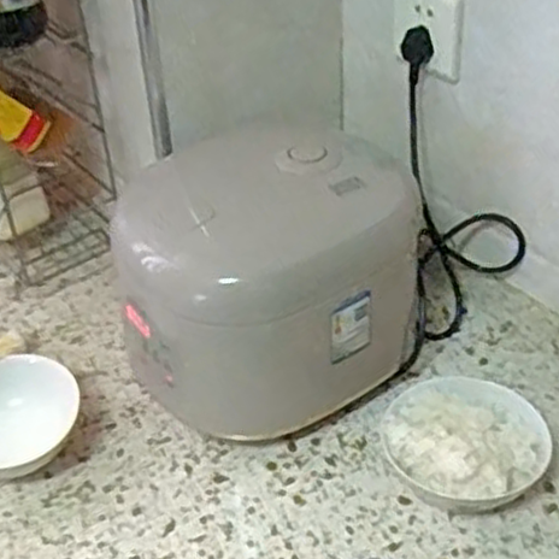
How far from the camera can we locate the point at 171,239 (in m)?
0.756

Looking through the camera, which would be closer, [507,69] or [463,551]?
[463,551]

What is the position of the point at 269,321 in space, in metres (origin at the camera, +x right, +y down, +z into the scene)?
(-0.008, 0.034, 0.709)

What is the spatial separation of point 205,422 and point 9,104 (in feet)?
1.209

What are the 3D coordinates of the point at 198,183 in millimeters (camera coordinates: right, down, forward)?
(-73, -86, 777)

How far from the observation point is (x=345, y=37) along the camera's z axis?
3.086 ft

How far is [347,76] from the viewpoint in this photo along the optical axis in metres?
0.956

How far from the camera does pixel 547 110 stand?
0.770m

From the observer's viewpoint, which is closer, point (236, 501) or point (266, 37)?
point (236, 501)

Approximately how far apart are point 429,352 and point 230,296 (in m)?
0.263

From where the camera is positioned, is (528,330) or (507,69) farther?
(528,330)

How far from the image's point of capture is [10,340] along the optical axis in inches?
35.06

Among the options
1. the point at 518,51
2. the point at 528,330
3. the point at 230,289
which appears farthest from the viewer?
the point at 528,330

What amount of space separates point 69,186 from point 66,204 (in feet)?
0.093

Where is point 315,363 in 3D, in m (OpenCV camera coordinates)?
(0.030, 0.071, 0.739)

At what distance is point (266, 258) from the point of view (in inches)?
27.93

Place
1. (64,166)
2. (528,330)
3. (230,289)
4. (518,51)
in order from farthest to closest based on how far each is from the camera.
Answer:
(64,166), (528,330), (518,51), (230,289)

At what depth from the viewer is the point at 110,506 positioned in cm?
75.0

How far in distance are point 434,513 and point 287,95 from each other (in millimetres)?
464

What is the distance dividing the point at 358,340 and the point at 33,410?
298mm

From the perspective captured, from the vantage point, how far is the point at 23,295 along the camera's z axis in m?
0.975

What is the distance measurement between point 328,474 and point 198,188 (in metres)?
0.278

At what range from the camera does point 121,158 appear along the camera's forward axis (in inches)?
39.53
